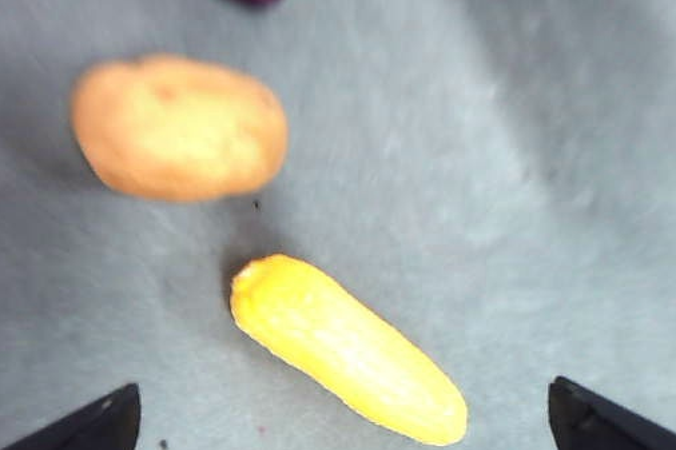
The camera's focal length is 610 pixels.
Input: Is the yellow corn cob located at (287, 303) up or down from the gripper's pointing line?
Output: down
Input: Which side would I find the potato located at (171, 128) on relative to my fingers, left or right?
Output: left
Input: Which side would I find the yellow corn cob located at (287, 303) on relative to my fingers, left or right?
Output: left
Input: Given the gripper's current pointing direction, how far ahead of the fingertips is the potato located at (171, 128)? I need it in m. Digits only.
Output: 0.134
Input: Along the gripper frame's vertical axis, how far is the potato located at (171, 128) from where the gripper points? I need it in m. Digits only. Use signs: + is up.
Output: 0.042
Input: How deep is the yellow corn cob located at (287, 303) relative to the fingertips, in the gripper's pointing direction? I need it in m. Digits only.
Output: 0.120
